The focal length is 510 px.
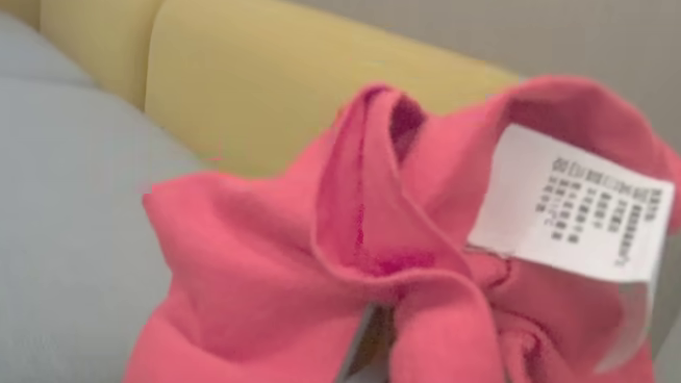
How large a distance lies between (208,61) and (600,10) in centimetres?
82.5

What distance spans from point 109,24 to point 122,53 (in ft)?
0.504

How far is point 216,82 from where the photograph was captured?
1202 mm

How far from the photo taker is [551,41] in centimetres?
89.2

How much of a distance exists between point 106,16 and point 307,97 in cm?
108.1

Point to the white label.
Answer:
[574,203]

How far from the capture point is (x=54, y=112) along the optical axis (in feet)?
3.569

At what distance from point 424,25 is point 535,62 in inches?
12.20

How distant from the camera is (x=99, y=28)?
1.781m

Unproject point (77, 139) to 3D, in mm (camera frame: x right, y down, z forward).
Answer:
(-449, -85, 967)

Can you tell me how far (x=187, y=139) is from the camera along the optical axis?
4.302ft

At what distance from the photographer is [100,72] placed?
1772 millimetres

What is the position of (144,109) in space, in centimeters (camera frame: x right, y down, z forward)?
(-53.7, -22.1, 154.6)

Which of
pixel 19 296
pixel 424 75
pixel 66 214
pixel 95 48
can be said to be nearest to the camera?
pixel 19 296

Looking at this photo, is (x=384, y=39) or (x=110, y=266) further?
(x=384, y=39)

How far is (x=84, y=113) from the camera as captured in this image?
1.132 m

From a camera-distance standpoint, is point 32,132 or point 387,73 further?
point 32,132

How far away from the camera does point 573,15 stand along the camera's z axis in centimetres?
86.0
